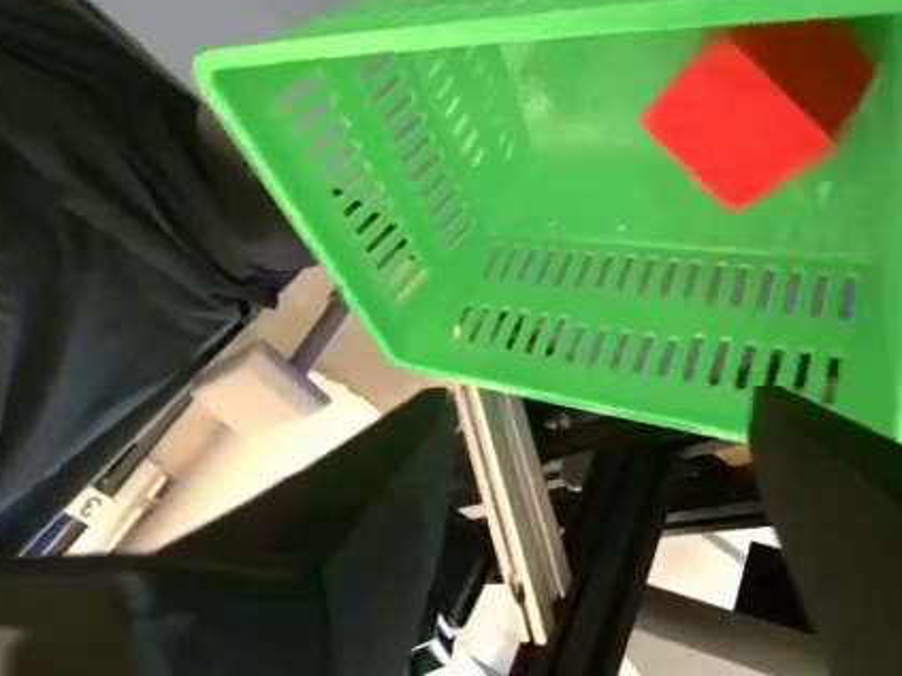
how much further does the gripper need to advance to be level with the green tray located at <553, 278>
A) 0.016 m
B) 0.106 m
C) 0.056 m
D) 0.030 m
B
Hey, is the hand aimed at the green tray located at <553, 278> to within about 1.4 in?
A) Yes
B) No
A
